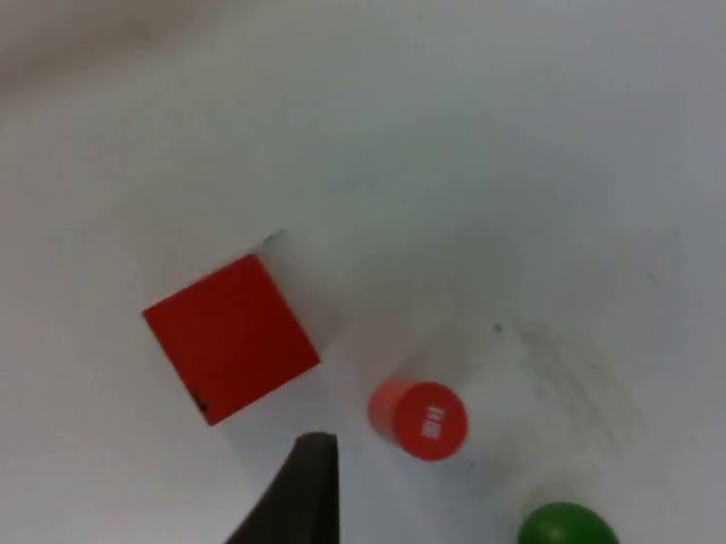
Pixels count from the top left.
lens-to-cylinder distance: 10.0 inches.
depth of the cube: 10.1 inches.
the cube grip opening: 1.9 inches.
the cylinder at (418, 419) to the cube at (229, 338) straight line: 3.0 inches.
